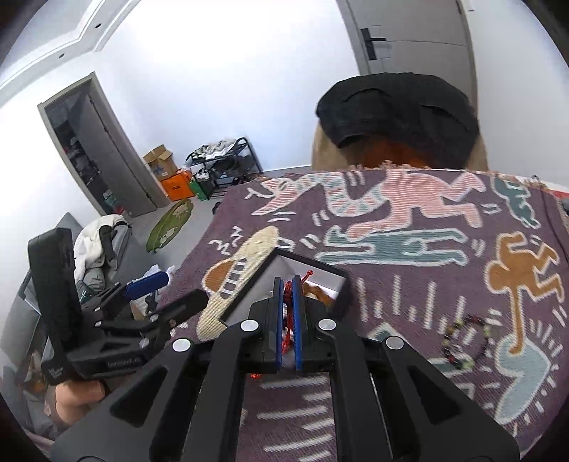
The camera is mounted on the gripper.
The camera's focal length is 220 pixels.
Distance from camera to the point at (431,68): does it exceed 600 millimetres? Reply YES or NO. YES.
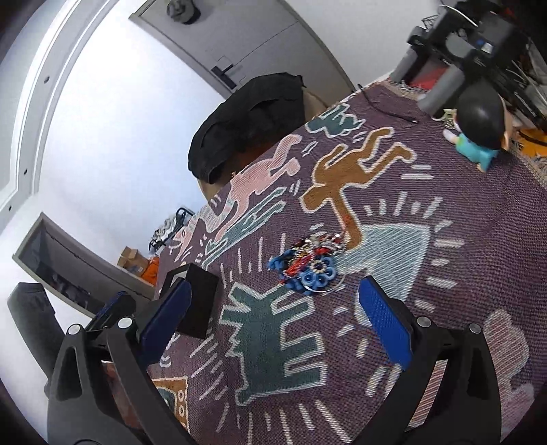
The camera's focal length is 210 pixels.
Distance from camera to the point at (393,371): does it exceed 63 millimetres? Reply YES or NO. YES.
